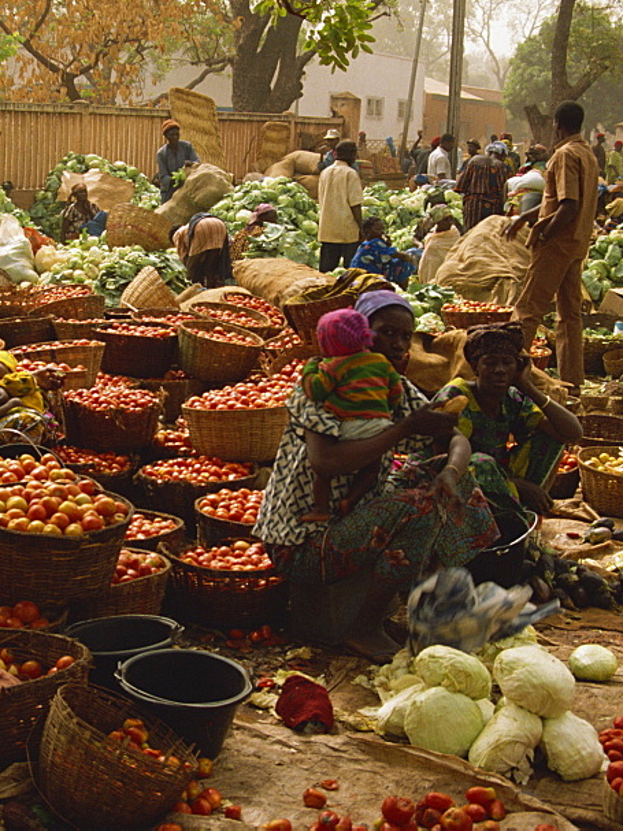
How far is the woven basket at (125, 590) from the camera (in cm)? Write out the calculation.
Edge pixels: (71, 608), (164, 599)
Physical span ≈ 34.6 cm
Span in pixels = √((164 − 71)² + (608 − 599)²) = 93 px
Focal length ≈ 1090 px
Distance = focal length × physical span ÷ span in pixels = 1090 × 34.6 ÷ 93 = 405.5 cm
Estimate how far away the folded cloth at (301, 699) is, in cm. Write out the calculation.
Edge pixels: (274, 706), (332, 706)
Physical span ≈ 19.9 cm
Span in pixels = 332 − 274 = 58 px
Distance = focal length × physical span ÷ span in pixels = 1090 × 19.9 ÷ 58 = 374.0 cm
